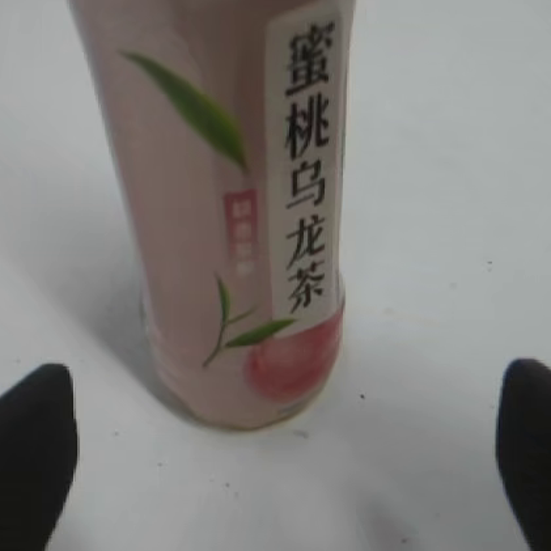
Depth aside, aligning with the label at (308, 38) needs a move of 0.1 inches right and 2.5 inches up.
The along-axis distance from the fingertips to the label at (308, 38) works out to 0.9 inches.
